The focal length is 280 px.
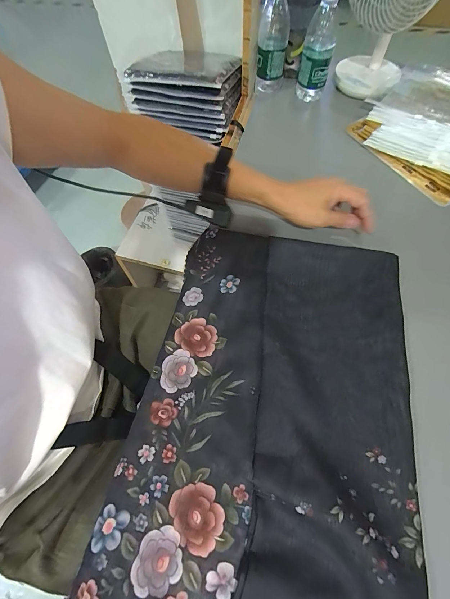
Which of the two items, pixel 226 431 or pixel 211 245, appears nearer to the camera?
pixel 226 431

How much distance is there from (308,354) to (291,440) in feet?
0.33

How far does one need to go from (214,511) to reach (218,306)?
0.23m

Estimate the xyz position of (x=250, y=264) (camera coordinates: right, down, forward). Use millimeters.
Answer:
(38, -53, 427)

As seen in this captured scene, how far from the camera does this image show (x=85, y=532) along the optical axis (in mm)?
375

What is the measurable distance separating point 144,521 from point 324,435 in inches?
8.19

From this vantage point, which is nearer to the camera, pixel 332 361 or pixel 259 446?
pixel 259 446

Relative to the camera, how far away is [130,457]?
32.8 cm

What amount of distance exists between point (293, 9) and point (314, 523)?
2.541 feet

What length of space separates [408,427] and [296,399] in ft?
0.41

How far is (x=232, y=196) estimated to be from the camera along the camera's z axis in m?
0.41

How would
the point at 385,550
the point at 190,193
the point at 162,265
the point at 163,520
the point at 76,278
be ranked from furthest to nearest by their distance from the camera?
the point at 162,265 > the point at 190,193 > the point at 76,278 > the point at 163,520 > the point at 385,550

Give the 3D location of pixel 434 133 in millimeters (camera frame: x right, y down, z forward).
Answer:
(356, -282, 468)

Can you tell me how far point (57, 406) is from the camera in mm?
363

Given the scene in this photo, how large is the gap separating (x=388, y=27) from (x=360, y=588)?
797mm

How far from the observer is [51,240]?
11.92 inches

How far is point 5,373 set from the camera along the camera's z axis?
286 mm

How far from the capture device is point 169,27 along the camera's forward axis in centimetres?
55.8

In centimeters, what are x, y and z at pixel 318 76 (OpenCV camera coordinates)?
(18.4, -43.9, 54.0)

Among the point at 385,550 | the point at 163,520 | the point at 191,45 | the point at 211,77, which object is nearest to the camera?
the point at 385,550

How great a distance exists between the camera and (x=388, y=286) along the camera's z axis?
0.39m

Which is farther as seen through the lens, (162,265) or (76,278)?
(162,265)

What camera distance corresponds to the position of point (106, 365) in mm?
443
